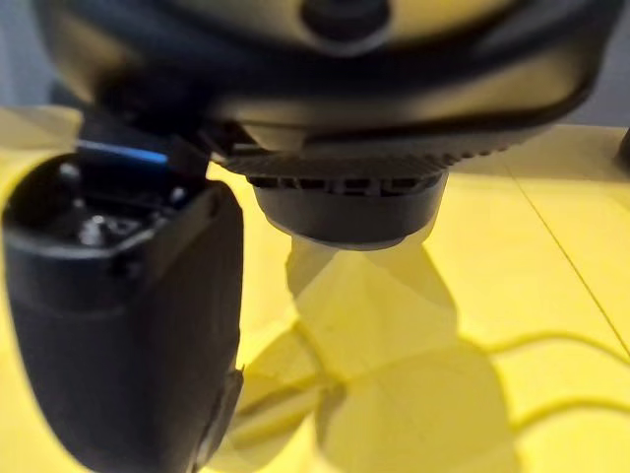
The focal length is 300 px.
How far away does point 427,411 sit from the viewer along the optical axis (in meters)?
0.120

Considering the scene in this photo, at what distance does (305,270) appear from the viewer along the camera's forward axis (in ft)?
0.585

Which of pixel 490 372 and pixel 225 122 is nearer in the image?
pixel 225 122

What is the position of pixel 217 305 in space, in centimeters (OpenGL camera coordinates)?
(-2.2, -1.3, -6.4)

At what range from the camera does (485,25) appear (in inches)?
1.60

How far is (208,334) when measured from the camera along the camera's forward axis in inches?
2.48

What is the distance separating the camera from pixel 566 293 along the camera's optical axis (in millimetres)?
165

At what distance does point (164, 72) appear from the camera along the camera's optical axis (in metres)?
0.045

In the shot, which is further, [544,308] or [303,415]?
[544,308]

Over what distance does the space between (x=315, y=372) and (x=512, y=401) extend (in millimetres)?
81

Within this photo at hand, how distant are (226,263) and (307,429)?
84 mm

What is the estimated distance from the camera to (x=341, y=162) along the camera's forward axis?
0.065 meters

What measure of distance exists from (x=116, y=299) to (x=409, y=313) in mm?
137

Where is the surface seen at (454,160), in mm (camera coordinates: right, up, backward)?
(30, 19, -68)

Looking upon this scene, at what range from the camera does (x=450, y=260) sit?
18.4cm

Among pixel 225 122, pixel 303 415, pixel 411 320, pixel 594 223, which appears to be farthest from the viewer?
pixel 594 223

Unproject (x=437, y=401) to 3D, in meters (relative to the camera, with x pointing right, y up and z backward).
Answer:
(0.047, -0.064, -0.123)

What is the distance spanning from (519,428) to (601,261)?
0.438ft

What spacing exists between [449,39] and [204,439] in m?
0.092

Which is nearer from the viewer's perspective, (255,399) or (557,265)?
(255,399)

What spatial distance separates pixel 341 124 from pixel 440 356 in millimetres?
123

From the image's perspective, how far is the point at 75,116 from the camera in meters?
0.389

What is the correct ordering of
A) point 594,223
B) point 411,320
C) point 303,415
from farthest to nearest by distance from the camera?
point 594,223, point 411,320, point 303,415
